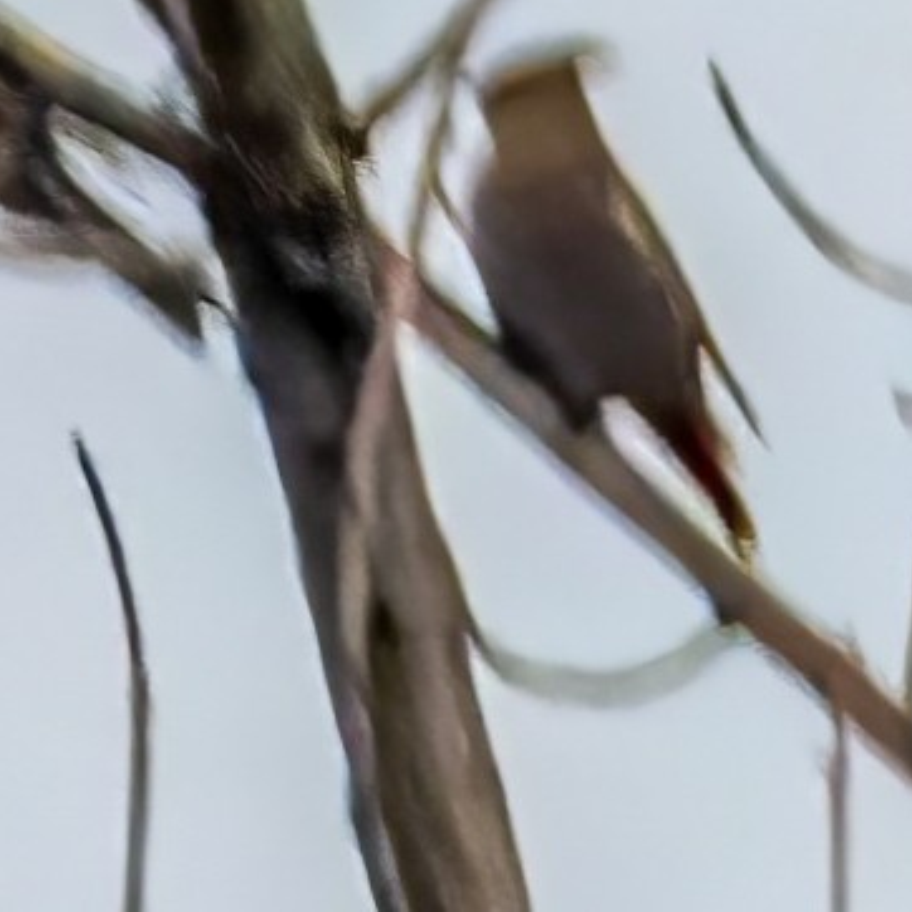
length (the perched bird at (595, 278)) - 170 millimeters
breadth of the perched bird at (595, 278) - 57 millimeters
